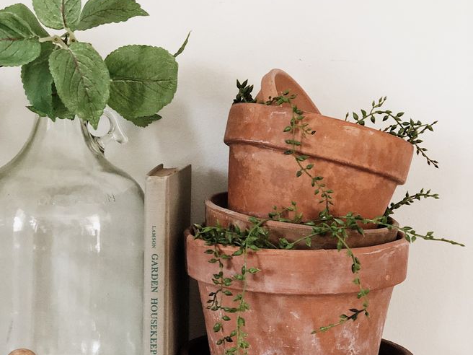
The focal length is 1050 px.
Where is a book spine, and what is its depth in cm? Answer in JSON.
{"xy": [154, 302], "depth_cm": 89.6}
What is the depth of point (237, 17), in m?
1.05
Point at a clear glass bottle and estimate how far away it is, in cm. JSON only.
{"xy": [58, 264], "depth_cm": 95.0}
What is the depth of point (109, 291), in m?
0.96
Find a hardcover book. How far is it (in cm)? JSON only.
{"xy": [165, 288], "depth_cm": 89.9}
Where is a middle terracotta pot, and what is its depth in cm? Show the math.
Position in the image: (305, 309)
Endpoints: (201, 300), (385, 311)
Span in pixels = √((385 − 201)² + (311 − 300)²) = 184 px
Real span ≈ 14.9 cm
Depth = focal length × real span / span in pixels = 1050 × 14.9 / 184 = 85.0 cm
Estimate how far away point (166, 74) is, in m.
0.92
